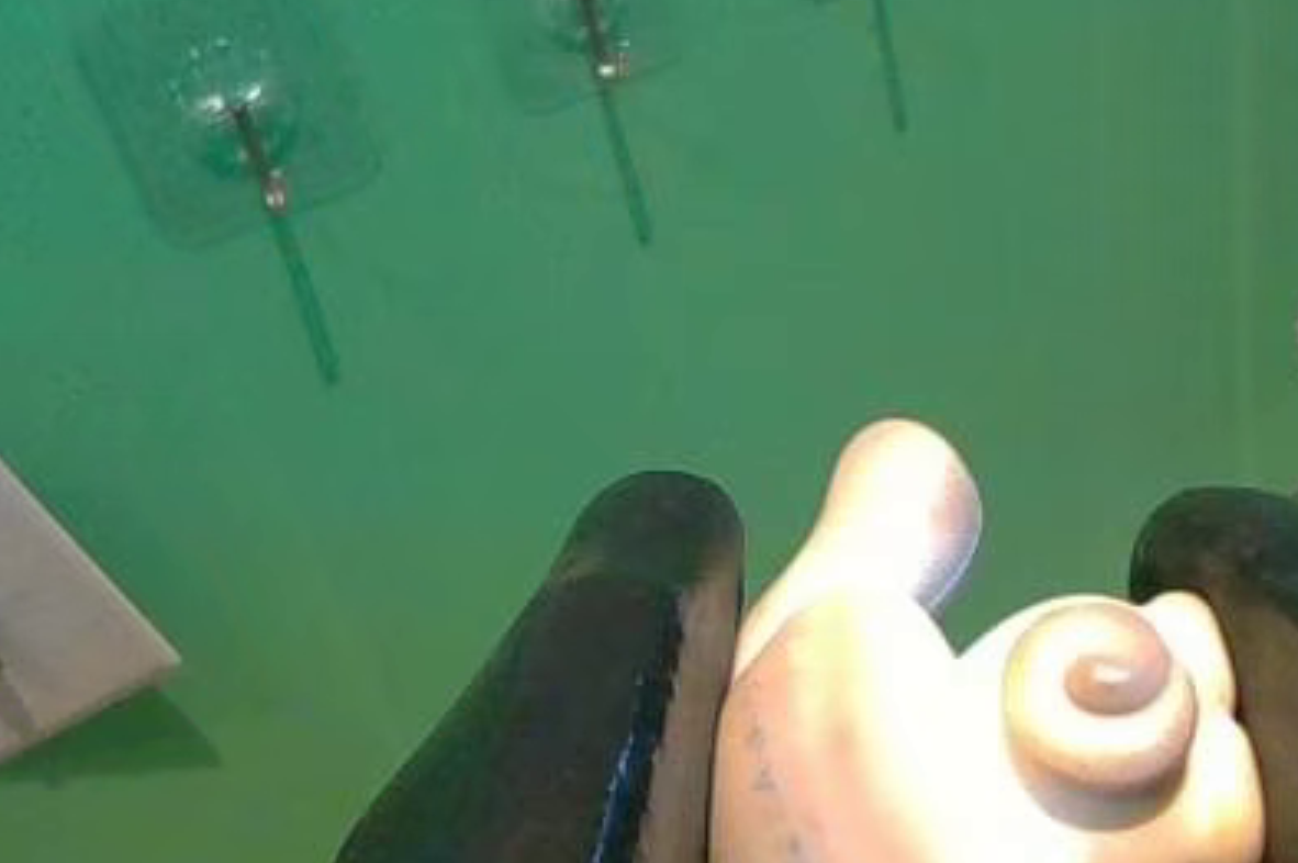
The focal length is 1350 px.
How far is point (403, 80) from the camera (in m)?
0.319
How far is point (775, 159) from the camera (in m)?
0.387
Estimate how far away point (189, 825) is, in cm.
34.6
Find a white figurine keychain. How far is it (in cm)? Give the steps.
Location: (940, 825)
Opposite edges: (713, 816), (1260, 816)
Size in the image = 1260 - 713 = 547 px
True size ≈ 3.2 cm
Distance = focal length × true size / size in the image = 1350 × 3.2 / 547 = 7.9 cm
